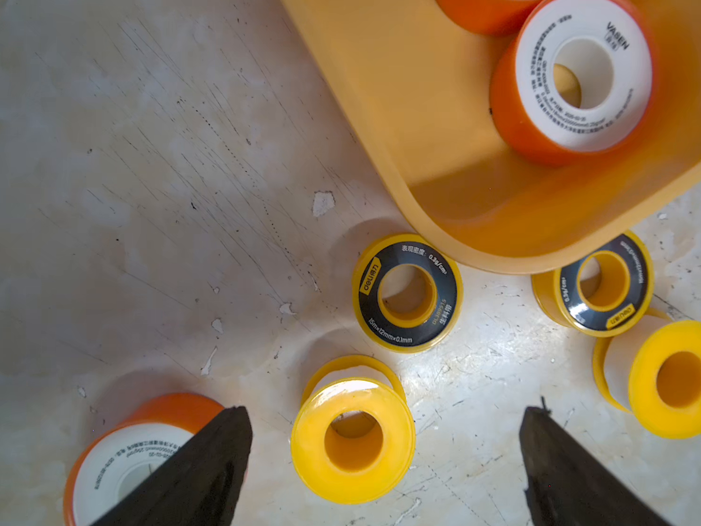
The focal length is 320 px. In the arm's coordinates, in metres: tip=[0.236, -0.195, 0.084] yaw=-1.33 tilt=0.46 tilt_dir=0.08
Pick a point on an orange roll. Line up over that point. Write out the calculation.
Orange roll: at (131, 458)
Spot straight below the gripper: (366, 348)
Gap right in the picture ≈ -0.104 m
Gap up in the picture ≈ -0.035 m
Picture right, in the arm's axes = (cos(yaw), sin(yaw)) = (cos(-1.33), sin(-1.33)) = (0.238, -0.971)
Picture up, in the arm's axes = (-sin(yaw), cos(yaw)) = (0.971, 0.238)
Move = gap right · picture right + gap up · picture up = -0.104 · (0.238, -0.971) + (-0.035) · (0.971, 0.238) = (-0.059, 0.093) m
Target = tip + move = (0.236, -0.195) + (-0.059, 0.093) = (0.177, -0.102) m
Length of the move = √((-0.059)² + 0.093²) = 0.110 m
Lined up before the move (within 0.02 m)? 0.110 ≥ 0.02, so no
